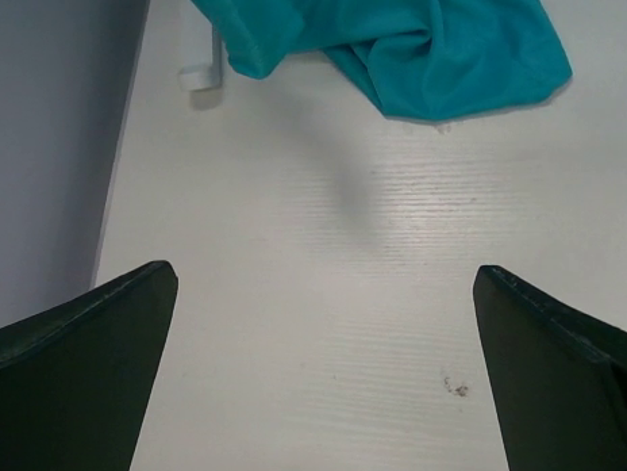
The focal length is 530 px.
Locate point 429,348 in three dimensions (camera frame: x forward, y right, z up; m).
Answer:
(0.355, 0.078, -0.076)

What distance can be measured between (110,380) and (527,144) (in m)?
0.337

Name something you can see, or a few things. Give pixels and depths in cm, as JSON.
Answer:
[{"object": "table", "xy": [333, 192], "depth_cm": 40.1}]

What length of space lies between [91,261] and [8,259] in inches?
2.68

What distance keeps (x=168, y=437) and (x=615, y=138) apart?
381 mm

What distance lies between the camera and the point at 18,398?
0.084 metres

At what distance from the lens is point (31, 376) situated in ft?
0.286

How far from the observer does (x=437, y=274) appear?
0.366 metres

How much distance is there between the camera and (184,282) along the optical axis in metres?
0.415

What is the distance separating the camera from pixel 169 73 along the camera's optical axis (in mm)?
469

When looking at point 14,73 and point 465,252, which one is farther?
point 14,73

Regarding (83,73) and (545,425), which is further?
(83,73)

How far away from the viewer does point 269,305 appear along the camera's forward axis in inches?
15.45

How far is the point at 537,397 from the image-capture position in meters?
0.101

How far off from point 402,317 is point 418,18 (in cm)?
22.4

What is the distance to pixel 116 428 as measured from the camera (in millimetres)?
119

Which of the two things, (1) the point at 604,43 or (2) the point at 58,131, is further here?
(2) the point at 58,131

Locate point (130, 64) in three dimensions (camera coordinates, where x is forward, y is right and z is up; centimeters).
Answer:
(49.6, -17.1, 16.0)
